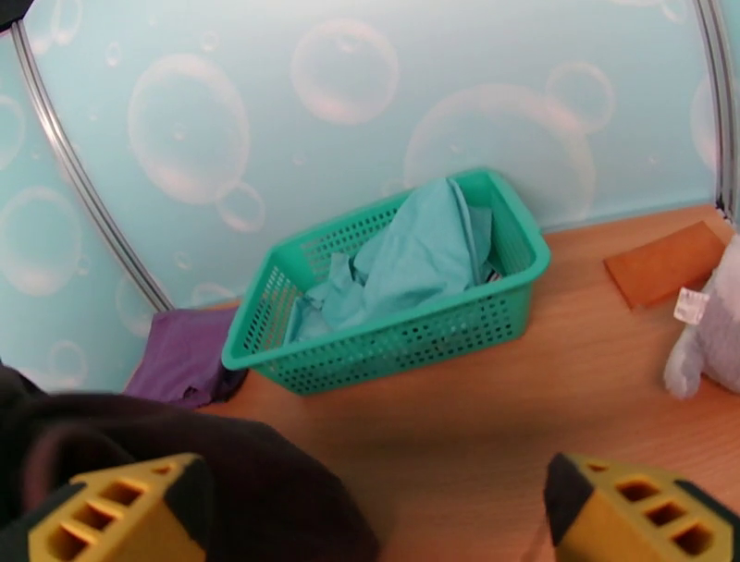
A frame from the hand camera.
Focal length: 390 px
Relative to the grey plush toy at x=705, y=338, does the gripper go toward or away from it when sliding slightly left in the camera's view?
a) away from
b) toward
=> a
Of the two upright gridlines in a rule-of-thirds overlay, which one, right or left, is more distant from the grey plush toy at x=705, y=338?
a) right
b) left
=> b
